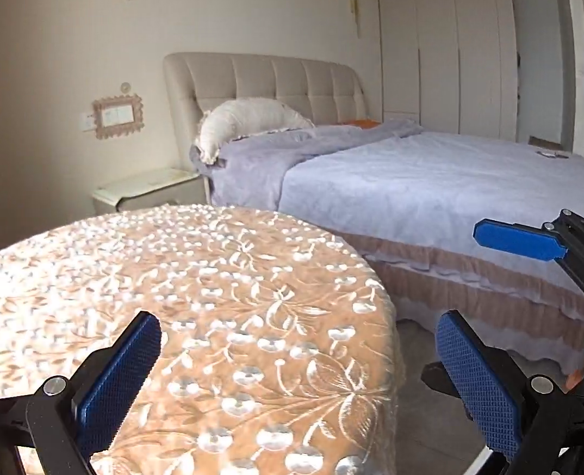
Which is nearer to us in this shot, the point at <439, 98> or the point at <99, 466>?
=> Depth-wise, of the point at <439, 98> and the point at <99, 466>, the nearer is the point at <99, 466>.
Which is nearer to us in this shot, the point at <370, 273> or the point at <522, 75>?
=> Depth-wise, of the point at <370, 273> and the point at <522, 75>, the nearer is the point at <370, 273>.
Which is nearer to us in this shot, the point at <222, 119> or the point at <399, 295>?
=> Depth-wise, of the point at <222, 119> and the point at <399, 295>, the nearer is the point at <399, 295>.
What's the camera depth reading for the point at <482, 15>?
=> The point at <482, 15> is at a depth of 237cm.
